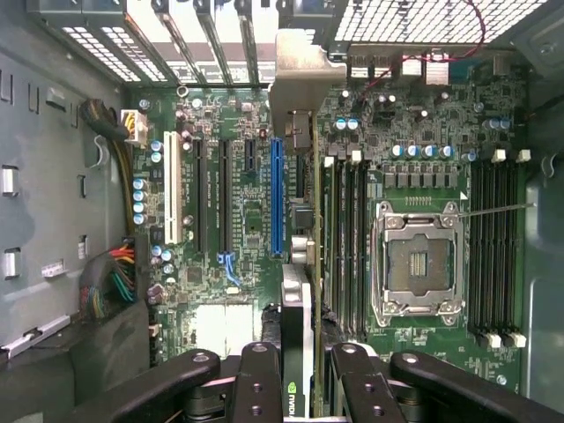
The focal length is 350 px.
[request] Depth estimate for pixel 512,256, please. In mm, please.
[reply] 284
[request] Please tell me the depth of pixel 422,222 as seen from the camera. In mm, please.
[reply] 280
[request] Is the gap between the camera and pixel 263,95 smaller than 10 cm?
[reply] nope
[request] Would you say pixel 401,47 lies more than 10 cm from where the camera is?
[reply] yep
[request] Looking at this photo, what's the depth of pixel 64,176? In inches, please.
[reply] 7.9
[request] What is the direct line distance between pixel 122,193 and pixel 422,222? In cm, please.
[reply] 24.1
